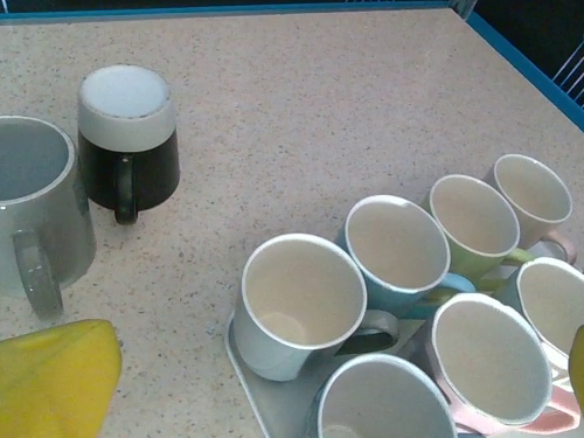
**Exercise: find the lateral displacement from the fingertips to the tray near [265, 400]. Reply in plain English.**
Should be 5.6 centimeters to the left.

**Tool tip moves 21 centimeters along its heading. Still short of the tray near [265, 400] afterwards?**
Nope.

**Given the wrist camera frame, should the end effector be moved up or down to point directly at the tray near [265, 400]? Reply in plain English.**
Down, toward the tray near [265, 400].

